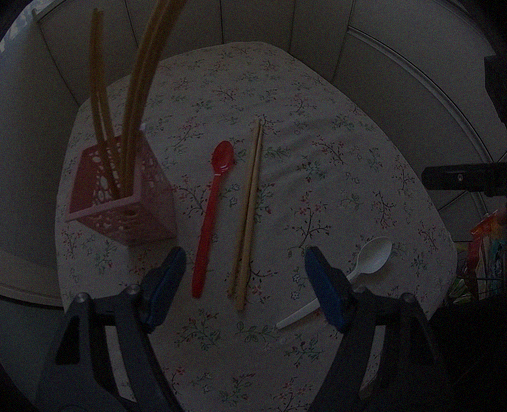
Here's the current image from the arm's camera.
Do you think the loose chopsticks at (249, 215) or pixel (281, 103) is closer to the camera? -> the loose chopsticks at (249, 215)
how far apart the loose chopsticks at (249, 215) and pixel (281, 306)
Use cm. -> roughly 9.9 centimeters
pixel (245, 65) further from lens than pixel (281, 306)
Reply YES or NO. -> YES
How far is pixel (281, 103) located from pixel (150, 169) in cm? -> roughly 24.7 centimeters
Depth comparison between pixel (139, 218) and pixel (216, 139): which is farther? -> pixel (216, 139)
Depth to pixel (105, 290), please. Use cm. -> roughly 16.3 centimeters
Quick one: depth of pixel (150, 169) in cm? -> roughly 14.9 centimeters
